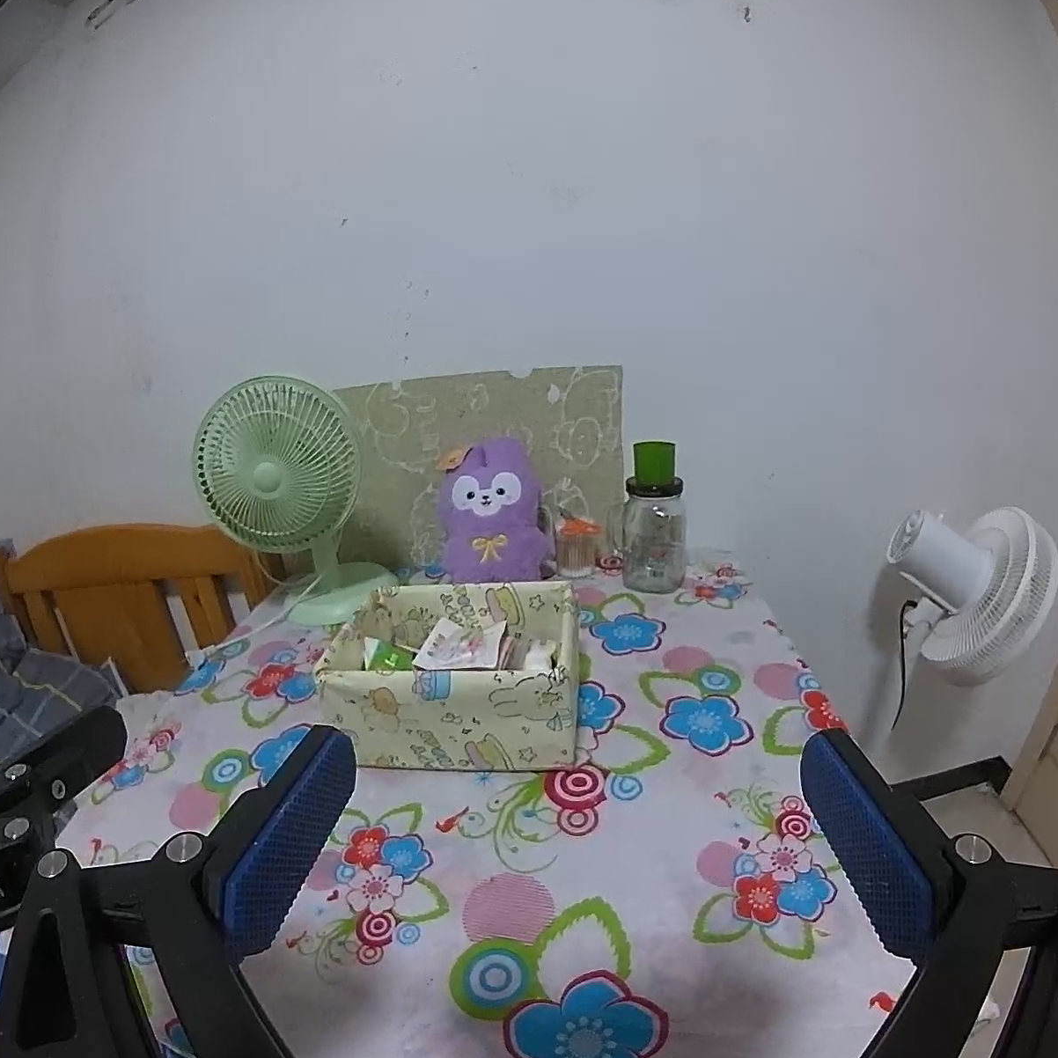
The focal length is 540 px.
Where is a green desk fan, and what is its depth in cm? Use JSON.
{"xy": [278, 485], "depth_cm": 54.0}
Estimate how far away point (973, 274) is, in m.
0.635
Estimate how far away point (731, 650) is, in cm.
56.6
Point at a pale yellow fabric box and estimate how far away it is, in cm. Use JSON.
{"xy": [450, 705], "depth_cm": 37.8}
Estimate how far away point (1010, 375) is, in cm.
70.4
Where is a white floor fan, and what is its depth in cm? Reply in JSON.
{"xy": [976, 591], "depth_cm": 64.0}
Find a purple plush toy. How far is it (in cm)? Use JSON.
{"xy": [490, 517], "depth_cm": 68.7}
